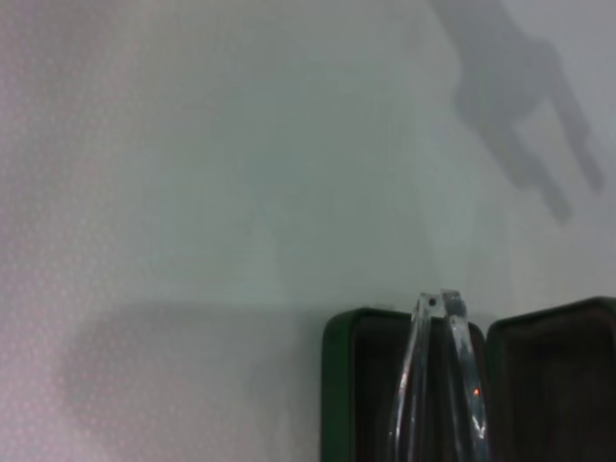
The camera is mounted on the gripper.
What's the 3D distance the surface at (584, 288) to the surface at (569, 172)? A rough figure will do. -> 0.06 m
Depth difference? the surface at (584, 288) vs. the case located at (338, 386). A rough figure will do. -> 0.11 m
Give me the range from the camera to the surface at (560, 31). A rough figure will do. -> 0.34 m
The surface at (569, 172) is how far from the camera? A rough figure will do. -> 0.31 m
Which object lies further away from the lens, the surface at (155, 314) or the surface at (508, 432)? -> the surface at (508, 432)
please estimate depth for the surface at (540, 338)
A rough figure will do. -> 0.19 m
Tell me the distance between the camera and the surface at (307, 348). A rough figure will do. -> 0.19 m
